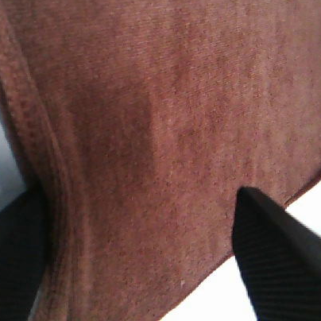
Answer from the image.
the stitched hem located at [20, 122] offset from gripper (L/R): 1.2 in left
